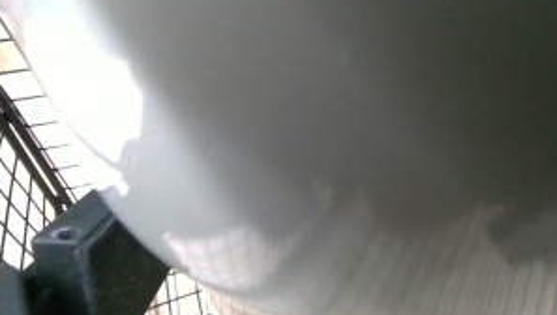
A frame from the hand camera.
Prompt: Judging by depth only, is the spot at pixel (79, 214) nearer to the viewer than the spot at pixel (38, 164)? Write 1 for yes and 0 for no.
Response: 1

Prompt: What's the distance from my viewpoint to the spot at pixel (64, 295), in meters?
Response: 0.069

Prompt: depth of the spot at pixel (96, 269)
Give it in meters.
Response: 0.069

